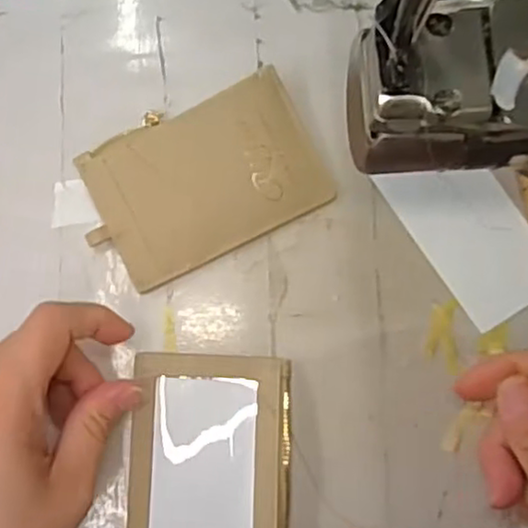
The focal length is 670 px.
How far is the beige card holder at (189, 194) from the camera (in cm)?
32.9
